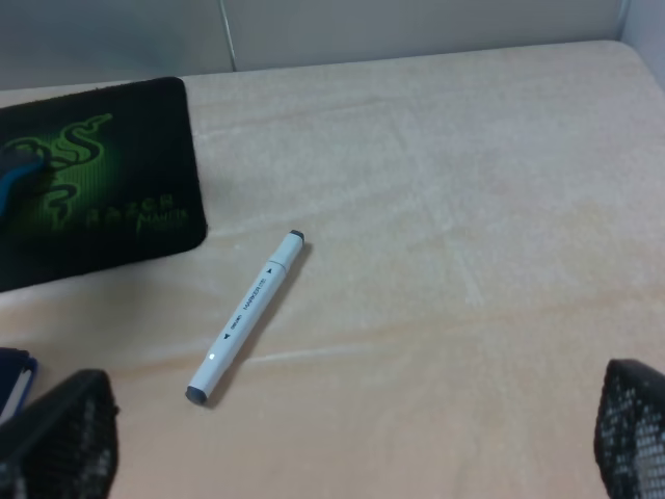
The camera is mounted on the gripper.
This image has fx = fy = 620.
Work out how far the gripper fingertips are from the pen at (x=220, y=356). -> The fingertips are 29.8 cm from the pen at (x=220, y=356).
